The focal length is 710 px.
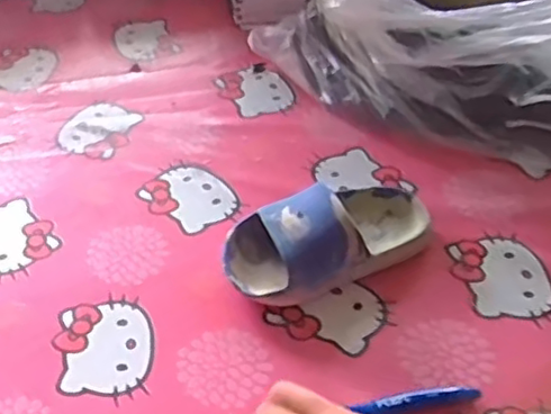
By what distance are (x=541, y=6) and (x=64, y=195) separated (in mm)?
463

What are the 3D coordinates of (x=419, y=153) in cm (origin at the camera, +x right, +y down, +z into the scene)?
(13.2, -5.2, 69.3)

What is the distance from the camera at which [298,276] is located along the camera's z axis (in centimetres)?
55.5

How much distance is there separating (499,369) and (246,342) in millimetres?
180

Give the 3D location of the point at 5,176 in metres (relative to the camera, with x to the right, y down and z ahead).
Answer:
(-0.254, -0.029, 0.637)

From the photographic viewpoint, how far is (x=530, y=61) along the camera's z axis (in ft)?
2.25

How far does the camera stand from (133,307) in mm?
552

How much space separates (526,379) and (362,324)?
116 millimetres

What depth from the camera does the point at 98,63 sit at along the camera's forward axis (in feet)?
2.52

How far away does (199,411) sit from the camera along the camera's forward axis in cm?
49.9

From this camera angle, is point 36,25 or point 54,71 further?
point 36,25

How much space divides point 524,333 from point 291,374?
0.18 meters

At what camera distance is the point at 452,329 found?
0.57 meters

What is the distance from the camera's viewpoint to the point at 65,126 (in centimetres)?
68.7

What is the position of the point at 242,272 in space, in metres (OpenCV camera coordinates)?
(-0.029, 0.052, 0.575)

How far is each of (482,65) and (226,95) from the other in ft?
0.81

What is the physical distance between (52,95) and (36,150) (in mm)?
84

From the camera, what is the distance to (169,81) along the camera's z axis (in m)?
0.75

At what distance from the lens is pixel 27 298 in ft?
1.80
